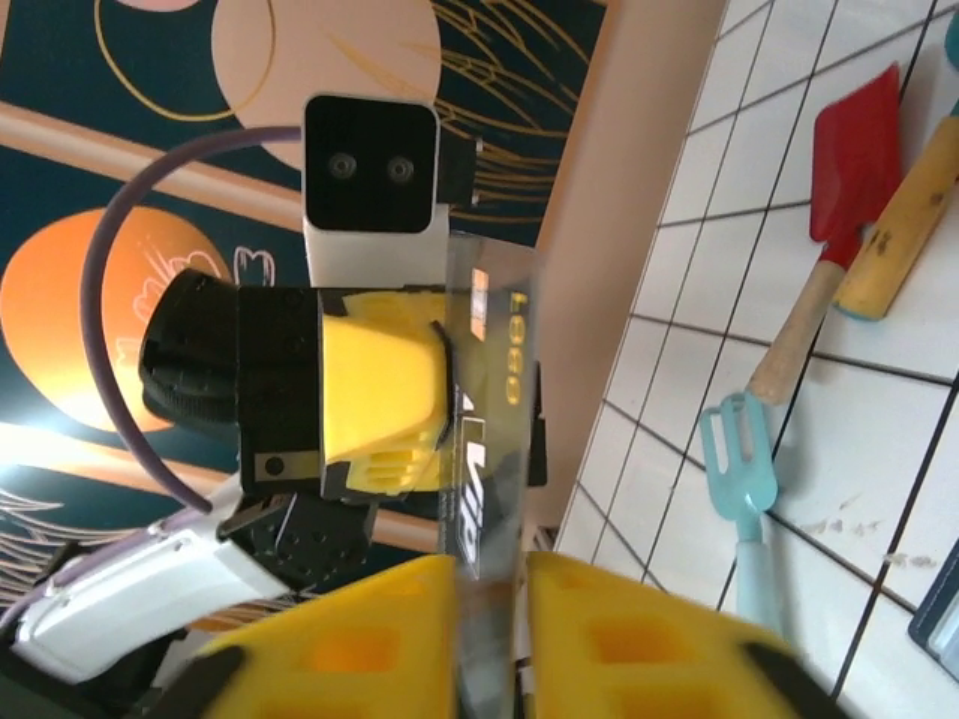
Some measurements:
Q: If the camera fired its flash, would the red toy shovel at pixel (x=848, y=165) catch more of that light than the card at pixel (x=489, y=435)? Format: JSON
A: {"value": "no"}
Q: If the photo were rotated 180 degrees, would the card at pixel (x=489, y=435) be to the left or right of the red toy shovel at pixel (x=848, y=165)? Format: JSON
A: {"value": "right"}
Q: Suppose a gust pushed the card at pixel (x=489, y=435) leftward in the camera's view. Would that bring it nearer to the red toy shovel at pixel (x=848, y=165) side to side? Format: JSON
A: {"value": "no"}
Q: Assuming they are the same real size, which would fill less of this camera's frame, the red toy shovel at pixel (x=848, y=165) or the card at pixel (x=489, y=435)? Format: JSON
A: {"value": "the red toy shovel"}
